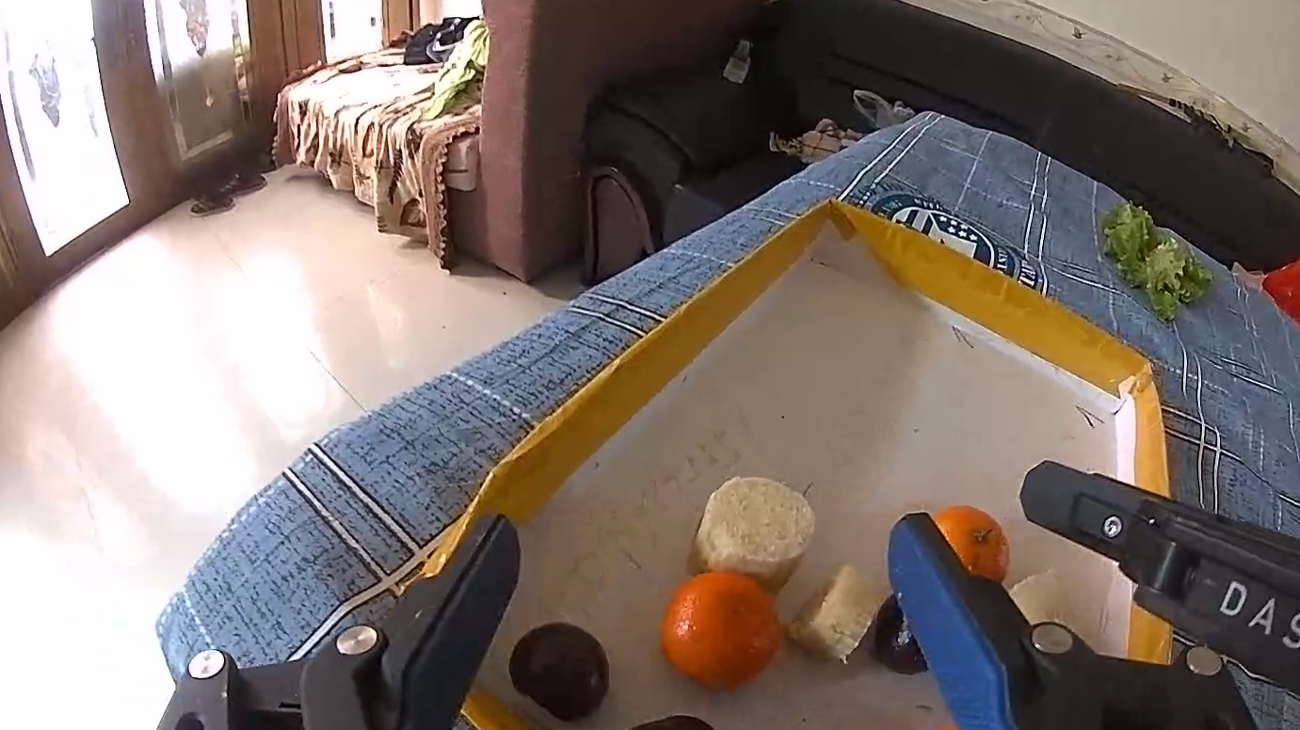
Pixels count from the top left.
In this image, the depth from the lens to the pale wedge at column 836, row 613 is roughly 16.0 centimetres.
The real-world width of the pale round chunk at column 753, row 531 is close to 3.5 centimetres.
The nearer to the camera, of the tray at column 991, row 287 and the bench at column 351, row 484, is the bench.
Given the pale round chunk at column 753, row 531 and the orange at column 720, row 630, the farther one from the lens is the pale round chunk.
